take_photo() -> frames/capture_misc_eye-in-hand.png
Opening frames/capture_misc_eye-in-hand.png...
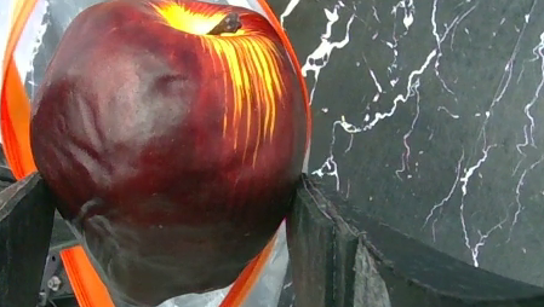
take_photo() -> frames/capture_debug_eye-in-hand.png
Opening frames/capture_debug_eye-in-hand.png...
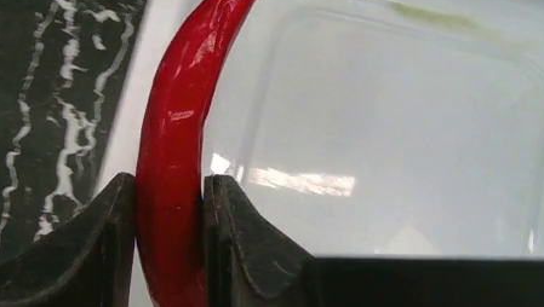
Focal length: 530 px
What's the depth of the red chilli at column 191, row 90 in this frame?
12.6 cm
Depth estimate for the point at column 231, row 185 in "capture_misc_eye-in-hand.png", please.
11.6 cm
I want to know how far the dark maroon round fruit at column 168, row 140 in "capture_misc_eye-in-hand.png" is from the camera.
10.9 cm
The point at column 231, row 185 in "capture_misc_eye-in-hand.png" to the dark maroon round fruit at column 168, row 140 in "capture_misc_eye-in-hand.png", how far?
1.7 cm
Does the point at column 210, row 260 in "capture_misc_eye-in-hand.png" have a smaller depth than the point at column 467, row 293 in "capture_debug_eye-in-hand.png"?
No
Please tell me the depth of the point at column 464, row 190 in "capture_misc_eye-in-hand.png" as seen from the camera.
32.9 cm
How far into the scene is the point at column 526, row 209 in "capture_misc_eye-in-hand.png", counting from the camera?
31.1 cm
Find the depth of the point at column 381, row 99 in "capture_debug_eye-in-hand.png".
36.8 cm
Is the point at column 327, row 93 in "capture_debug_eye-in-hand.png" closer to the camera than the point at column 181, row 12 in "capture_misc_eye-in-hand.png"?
No
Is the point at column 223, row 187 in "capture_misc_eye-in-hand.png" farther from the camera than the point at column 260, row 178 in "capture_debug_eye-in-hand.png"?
No
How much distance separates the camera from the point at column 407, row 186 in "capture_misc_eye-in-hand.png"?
34.8 cm
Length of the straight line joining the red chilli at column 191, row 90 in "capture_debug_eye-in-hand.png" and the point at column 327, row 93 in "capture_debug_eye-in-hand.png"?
24.6 cm
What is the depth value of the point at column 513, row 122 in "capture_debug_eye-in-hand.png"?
37.7 cm
